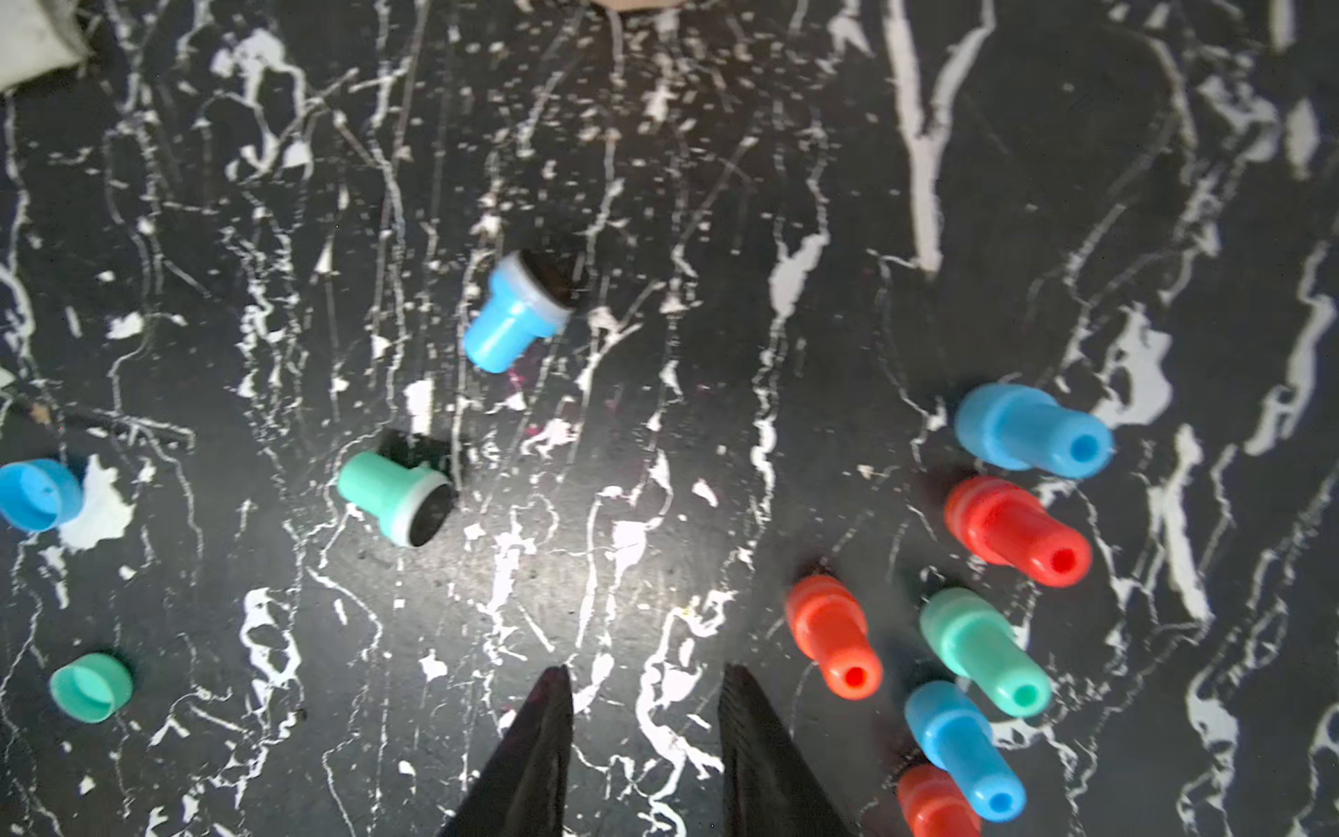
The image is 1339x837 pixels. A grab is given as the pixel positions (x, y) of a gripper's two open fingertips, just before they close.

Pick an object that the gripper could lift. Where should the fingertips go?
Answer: [[472, 265], [573, 370]]

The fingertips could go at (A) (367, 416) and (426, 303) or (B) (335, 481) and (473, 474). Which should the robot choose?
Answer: B

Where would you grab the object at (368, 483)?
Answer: [[327, 436], [483, 526]]

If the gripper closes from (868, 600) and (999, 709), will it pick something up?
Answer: No

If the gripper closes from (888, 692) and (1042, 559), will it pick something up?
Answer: No

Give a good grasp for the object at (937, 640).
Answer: [[913, 670], [1014, 584]]

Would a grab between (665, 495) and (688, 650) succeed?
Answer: No

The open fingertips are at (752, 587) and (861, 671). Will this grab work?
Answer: Yes

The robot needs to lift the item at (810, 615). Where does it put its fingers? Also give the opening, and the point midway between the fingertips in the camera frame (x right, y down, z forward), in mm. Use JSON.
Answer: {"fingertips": [[817, 691], [825, 530]], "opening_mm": 62, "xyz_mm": [64, 66, 175]}

